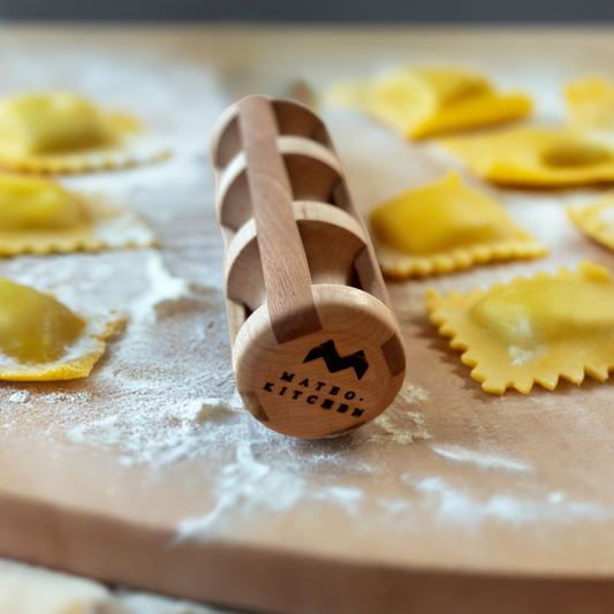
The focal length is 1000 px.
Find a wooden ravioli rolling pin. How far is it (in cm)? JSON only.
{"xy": [301, 275], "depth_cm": 35.4}
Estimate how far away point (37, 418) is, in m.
0.387
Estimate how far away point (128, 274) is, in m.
0.498
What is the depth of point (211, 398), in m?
0.403
